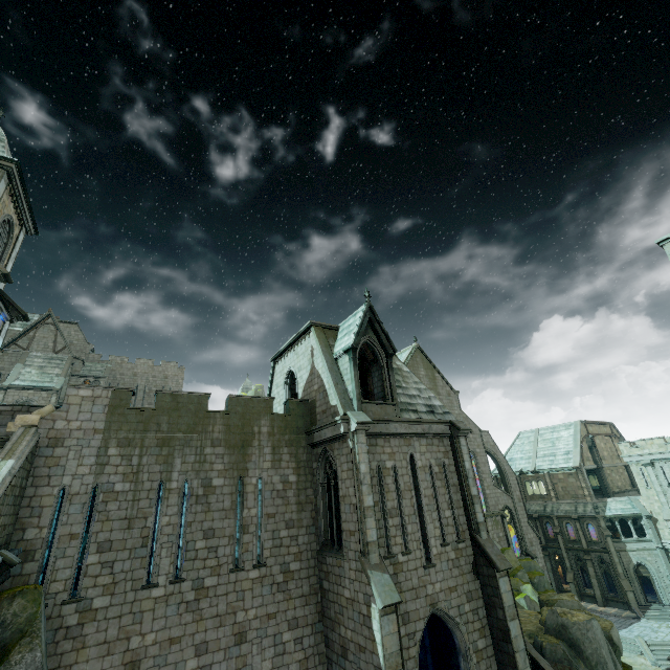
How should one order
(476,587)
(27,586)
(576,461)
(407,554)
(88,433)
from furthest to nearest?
1. (576,461)
2. (476,587)
3. (407,554)
4. (88,433)
5. (27,586)

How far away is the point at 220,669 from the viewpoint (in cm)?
1214

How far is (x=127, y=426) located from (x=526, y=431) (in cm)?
5702

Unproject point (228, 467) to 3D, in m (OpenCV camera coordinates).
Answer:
(-4.84, 6.04, 15.27)

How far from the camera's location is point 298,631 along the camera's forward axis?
1387 cm

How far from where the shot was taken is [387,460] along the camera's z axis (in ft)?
51.6

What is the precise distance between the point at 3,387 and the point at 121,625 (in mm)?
35329

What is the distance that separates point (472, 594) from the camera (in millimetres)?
15188

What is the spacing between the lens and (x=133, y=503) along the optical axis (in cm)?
1303

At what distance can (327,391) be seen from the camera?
17156 millimetres

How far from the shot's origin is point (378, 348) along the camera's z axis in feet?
60.0

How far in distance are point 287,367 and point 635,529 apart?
5123cm

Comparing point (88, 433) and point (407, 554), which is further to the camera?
point (407, 554)

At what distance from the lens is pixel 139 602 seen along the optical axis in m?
12.0

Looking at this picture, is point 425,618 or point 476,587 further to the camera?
point 476,587

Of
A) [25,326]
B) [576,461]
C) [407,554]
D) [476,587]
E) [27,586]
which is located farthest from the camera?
[576,461]

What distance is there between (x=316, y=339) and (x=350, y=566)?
10653 millimetres

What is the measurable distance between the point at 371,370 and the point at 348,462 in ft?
19.4

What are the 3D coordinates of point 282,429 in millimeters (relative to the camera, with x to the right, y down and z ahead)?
(-2725, 4883, 17266)

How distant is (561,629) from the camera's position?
18.9 m

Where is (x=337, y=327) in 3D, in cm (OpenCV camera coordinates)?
(16, -48, 2041)

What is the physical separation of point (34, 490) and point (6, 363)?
37847mm

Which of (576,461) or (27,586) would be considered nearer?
(27,586)
